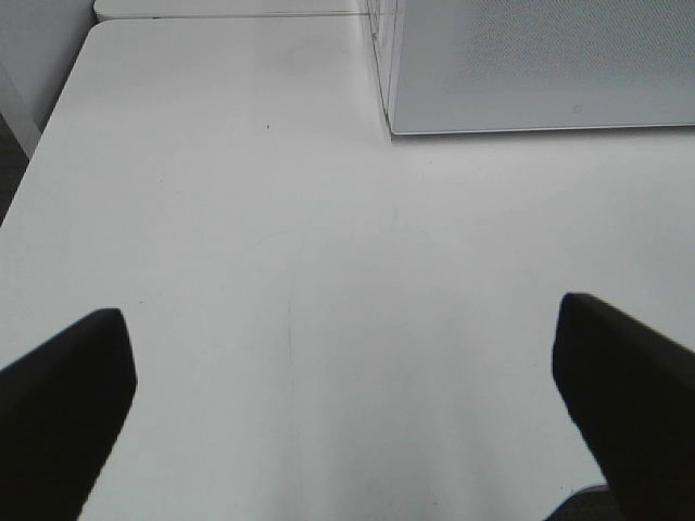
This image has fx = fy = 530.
[request] Depth of the spot at pixel (514, 25) from the viewer?
[A] 0.924 metres [B] 1.914 metres [C] 0.446 metres
[reply] C
[request] Depth reading at the spot at pixel (194, 239)?
[A] 1.800 metres [B] 0.907 metres [C] 3.573 metres [D] 0.457 metres
[reply] D
[request] Give me the range from the camera to the spot at pixel (512, 475).
[A] 1.405 metres [B] 0.338 metres [C] 0.543 metres [D] 0.874 metres
[reply] B
[request] Quick one: depth of the spot at pixel (77, 227)?
[A] 0.709 metres [B] 1.082 metres [C] 0.465 metres [D] 1.651 metres
[reply] C
[request] The spot at pixel (83, 96) and the spot at pixel (472, 401): which is further from the camera?
[A] the spot at pixel (83, 96) [B] the spot at pixel (472, 401)
[reply] A
[request] Depth to the spot at pixel (251, 473), please.
[A] 0.155 metres [B] 0.731 metres [C] 0.337 metres [D] 1.585 metres
[reply] C
[request] I'd like to know the distance between the spot at pixel (77, 227) and the spot at pixel (251, 473).
[A] 0.544 metres [B] 0.265 metres [C] 0.129 metres [D] 1.116 metres
[reply] B
[request] Distance, the spot at pixel (83, 96) to the spot at pixel (512, 475)?
[A] 0.550 metres [B] 0.882 metres
[reply] A
